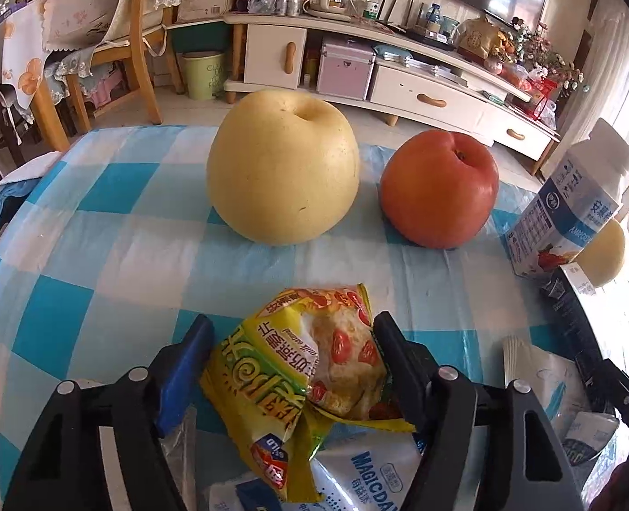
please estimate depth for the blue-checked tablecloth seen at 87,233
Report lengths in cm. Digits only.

13.6

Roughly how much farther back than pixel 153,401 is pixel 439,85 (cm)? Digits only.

87.9

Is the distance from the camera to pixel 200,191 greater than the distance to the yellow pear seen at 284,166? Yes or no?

yes

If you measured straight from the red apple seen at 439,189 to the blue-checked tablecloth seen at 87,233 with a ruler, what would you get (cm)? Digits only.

21.6

